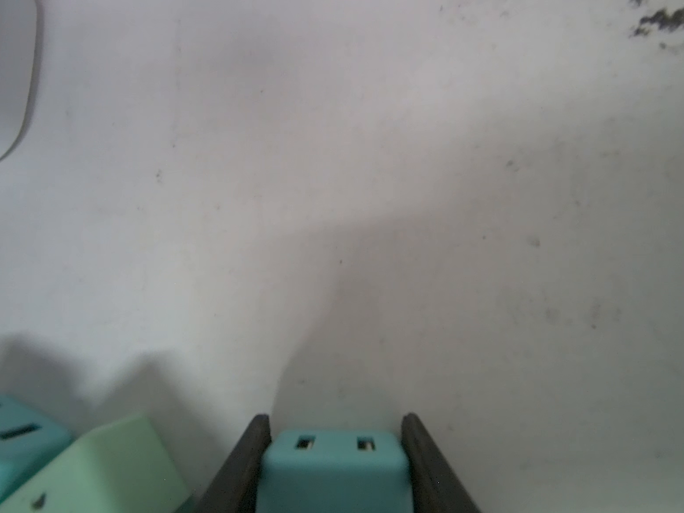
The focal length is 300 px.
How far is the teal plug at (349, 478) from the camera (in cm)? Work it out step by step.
Actual span ≈ 3.9 cm
Edge pixels: (260, 478), (410, 478)
Span in the image = 410 - 260 = 150 px
Distance = focal length * actual span / span in the image = 300 * 3.9 / 150 = 7.8 cm
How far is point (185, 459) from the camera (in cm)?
10.4
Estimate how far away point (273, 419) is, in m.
0.104
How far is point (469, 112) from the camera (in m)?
0.117
